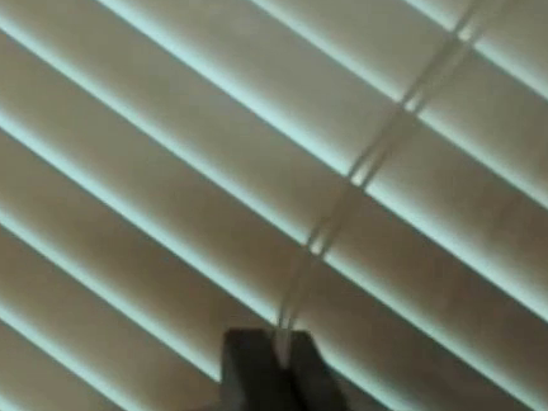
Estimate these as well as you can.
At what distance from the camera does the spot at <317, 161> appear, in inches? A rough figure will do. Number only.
9
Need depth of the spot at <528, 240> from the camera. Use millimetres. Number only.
228
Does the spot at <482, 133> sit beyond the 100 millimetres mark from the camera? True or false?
True.
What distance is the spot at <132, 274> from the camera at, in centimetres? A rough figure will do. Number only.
22
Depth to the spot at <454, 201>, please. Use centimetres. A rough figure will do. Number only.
23
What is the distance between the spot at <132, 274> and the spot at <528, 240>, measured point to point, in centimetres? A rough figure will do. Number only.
9
